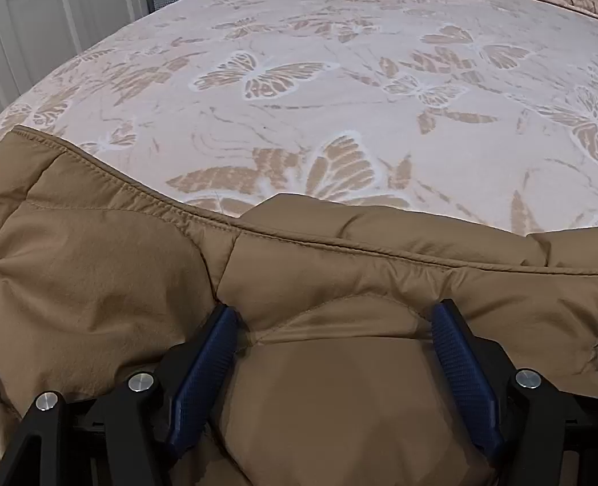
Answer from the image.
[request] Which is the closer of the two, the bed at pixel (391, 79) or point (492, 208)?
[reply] point (492, 208)
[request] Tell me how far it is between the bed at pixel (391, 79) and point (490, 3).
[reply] 58.2 centimetres
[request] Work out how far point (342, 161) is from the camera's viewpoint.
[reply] 20.5 centimetres
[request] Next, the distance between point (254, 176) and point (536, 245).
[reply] 15.1 centimetres
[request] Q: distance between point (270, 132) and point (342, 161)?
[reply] 5.8 centimetres
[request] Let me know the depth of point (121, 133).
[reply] 25.6 centimetres
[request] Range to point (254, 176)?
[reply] 20.1 centimetres
